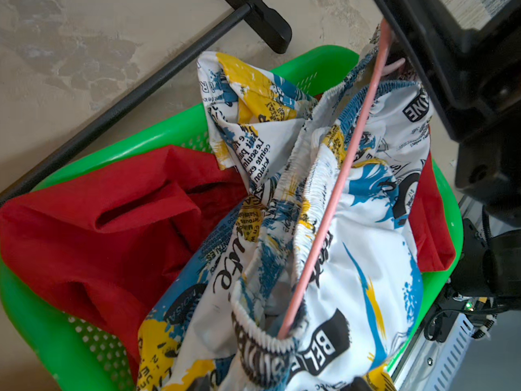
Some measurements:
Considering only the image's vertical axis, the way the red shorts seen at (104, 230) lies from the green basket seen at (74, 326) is up.
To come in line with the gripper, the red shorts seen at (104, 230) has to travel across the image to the right.
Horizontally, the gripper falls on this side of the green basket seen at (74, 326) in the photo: right
